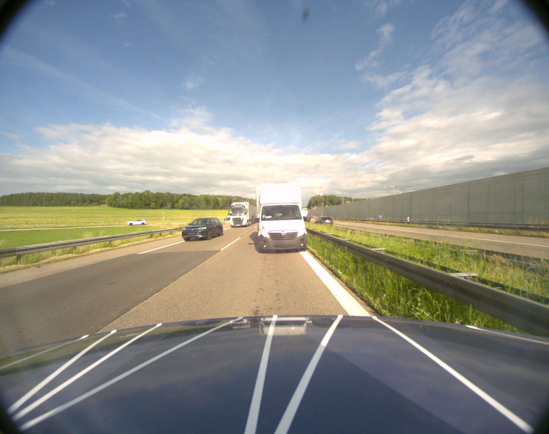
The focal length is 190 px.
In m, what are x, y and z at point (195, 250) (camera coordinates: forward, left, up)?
(10.12, 4.21, -1.65)

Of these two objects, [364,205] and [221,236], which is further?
[364,205]

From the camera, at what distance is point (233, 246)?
11.2 metres

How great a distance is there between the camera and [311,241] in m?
9.38

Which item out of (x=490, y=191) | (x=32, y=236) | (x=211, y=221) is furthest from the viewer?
(x=32, y=236)

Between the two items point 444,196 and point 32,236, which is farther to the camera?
point 32,236

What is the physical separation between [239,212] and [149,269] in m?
24.5

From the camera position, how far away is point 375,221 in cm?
3548

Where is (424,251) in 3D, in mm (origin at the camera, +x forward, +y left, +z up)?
(4812, -3718, -809)

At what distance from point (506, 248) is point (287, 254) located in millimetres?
10881

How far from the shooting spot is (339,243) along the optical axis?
23.5 feet

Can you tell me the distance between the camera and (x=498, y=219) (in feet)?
69.9

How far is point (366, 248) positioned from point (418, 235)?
13035 millimetres

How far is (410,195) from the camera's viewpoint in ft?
115

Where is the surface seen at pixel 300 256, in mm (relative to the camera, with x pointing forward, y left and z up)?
(7952, -1016, -1522)

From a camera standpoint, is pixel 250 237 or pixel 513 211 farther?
pixel 513 211

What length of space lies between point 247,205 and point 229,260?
2401 cm

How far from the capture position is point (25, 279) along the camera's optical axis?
598cm

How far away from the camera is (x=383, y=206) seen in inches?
1715

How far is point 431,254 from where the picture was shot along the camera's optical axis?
4623mm

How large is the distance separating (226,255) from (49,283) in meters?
5.21

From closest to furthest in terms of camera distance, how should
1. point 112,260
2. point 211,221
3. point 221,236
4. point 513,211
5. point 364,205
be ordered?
1. point 112,260
2. point 211,221
3. point 221,236
4. point 513,211
5. point 364,205

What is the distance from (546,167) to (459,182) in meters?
8.02
